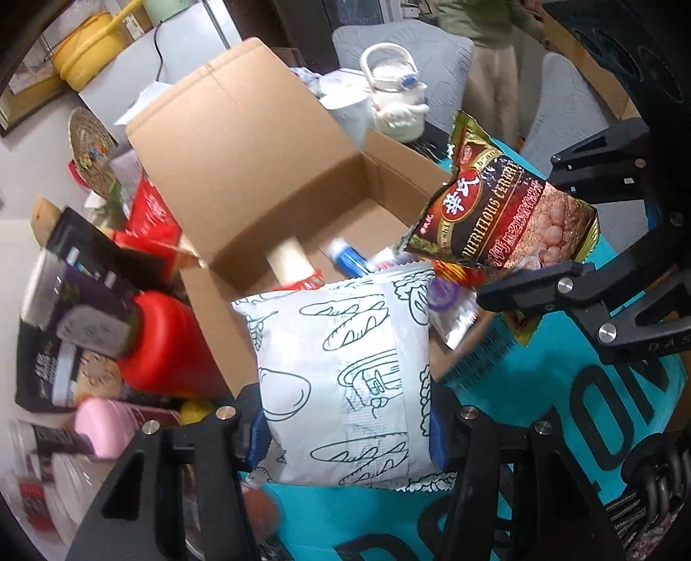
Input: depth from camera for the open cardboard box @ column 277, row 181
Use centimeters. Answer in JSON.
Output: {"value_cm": 27.4}
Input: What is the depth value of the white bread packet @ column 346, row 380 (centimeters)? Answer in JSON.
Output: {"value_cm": 7.4}
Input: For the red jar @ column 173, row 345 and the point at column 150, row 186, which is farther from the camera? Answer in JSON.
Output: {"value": "point at column 150, row 186"}
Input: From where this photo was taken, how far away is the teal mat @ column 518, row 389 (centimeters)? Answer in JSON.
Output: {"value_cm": 23.2}
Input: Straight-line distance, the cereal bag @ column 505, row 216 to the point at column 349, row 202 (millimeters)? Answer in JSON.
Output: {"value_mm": 282}
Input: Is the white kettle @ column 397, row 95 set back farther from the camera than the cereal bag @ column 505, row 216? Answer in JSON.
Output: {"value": true}
